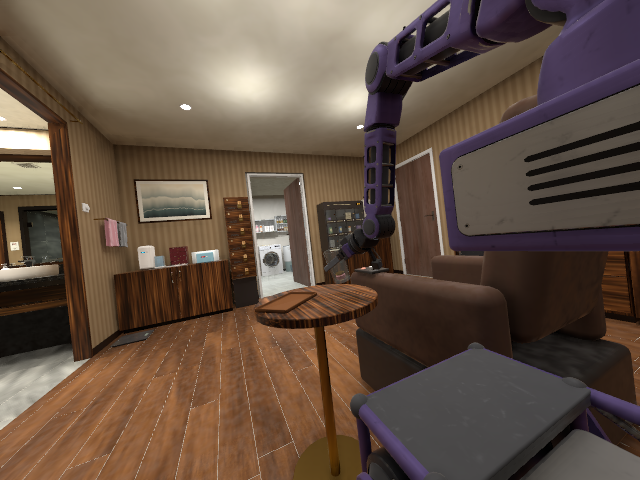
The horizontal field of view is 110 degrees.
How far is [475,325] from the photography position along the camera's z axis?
635 mm

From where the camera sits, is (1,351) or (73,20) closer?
(73,20)

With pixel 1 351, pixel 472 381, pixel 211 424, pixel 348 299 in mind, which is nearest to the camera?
pixel 472 381

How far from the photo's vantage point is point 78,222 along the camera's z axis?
2.064 metres

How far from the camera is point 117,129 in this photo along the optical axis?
264.6 centimetres

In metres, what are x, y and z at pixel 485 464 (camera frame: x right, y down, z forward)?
(0.183, 0.249, 0.249)

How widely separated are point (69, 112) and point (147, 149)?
1.148m

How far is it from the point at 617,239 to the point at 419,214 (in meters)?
4.044

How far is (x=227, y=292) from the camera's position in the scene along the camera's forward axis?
117.07 inches

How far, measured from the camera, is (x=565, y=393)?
0.334 meters

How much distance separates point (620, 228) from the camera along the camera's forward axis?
0.099 m

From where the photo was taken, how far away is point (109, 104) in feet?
7.274

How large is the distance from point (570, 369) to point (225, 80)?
288.5 centimetres

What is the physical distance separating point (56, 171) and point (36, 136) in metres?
1.052

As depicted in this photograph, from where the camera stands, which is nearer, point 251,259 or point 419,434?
point 419,434

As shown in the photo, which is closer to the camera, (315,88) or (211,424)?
(211,424)

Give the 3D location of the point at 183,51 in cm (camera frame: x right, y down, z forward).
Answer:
(-105.5, -145.6, 173.3)

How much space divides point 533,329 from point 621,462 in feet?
1.499

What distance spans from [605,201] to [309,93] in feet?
9.100

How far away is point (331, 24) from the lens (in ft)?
5.417

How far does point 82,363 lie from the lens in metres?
1.926

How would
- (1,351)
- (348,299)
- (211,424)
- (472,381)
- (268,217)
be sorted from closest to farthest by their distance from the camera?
(472,381), (348,299), (211,424), (1,351), (268,217)

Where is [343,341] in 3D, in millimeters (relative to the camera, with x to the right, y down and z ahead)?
(187, 807, 1785)
